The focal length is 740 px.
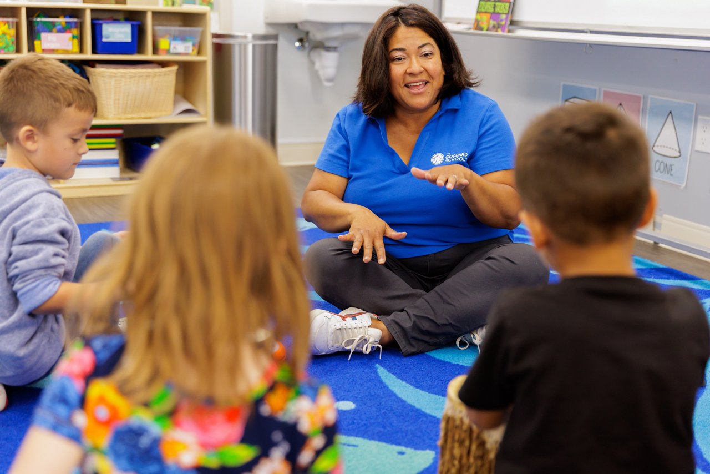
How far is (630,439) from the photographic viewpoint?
68 centimetres

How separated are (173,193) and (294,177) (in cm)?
283

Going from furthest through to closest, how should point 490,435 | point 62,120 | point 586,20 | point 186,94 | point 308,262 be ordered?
point 186,94
point 586,20
point 308,262
point 62,120
point 490,435

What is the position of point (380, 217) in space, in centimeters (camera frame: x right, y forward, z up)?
(6, 170, 5)

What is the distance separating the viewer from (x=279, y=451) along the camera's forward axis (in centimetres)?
63

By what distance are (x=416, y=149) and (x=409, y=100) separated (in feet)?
0.37

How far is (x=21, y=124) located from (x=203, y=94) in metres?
2.00

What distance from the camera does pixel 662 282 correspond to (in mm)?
2121

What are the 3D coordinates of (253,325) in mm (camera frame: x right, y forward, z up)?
(-84, 612, -74)

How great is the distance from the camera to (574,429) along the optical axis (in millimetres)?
688

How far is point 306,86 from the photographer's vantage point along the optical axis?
12.3ft

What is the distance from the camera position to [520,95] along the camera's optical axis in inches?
121

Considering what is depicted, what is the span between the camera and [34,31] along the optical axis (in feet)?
9.43

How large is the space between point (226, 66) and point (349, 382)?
234cm

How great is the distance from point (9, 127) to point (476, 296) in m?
0.95

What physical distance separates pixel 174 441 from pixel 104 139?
2726 mm

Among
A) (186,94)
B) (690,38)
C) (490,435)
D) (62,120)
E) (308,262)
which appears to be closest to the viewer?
(490,435)

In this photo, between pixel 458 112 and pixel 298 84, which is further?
pixel 298 84

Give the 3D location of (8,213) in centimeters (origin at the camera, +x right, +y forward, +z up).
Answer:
(-56, 120, 4)

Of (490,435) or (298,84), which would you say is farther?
(298,84)

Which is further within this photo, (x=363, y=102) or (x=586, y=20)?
(x=586, y=20)

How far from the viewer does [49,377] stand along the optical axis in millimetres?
1435

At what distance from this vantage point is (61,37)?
2873mm
